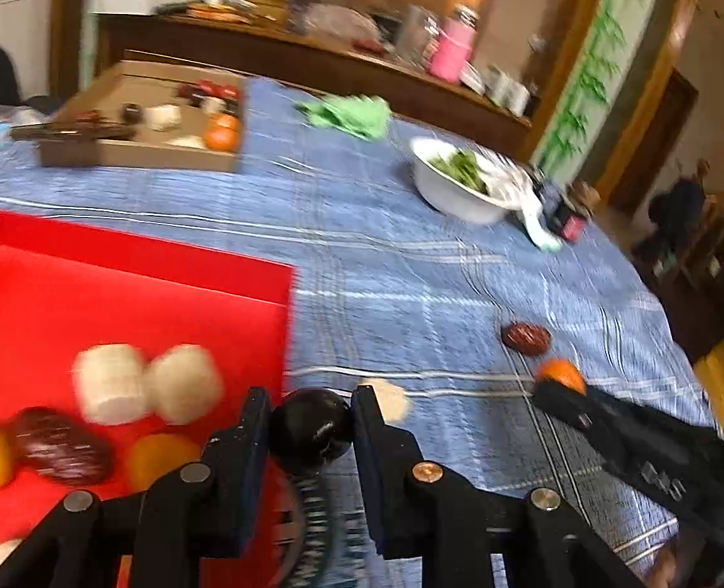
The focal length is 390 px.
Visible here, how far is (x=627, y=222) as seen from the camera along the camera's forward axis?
382.7cm

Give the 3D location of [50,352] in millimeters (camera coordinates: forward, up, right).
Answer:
(167, -34, -173)

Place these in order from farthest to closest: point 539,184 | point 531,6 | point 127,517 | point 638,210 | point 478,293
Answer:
1. point 638,210
2. point 531,6
3. point 539,184
4. point 478,293
5. point 127,517

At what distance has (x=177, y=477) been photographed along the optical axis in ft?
0.225

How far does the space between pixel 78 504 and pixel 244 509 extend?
0.035m

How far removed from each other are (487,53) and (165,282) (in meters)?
1.034

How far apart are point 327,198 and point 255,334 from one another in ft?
0.594

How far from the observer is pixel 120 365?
15.4cm

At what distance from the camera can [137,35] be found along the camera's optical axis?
75.2cm

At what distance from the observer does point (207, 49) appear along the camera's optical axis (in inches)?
29.74

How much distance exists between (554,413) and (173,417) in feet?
0.622

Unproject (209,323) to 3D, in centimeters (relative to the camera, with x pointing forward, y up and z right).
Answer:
(22.6, -1.8, -9.3)

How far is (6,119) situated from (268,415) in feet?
3.146

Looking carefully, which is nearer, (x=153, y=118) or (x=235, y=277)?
(x=235, y=277)

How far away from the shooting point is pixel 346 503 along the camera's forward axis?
0.177 m

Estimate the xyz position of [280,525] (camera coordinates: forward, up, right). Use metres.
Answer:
(0.156, -0.108, -0.035)

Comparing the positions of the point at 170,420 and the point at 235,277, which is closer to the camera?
the point at 170,420

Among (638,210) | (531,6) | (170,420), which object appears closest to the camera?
(170,420)

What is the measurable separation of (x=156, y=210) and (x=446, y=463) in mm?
288

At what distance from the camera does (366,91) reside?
0.798 metres

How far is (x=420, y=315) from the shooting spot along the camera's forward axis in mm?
297

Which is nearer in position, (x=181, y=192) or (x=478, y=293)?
(x=181, y=192)

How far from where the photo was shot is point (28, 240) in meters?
0.198
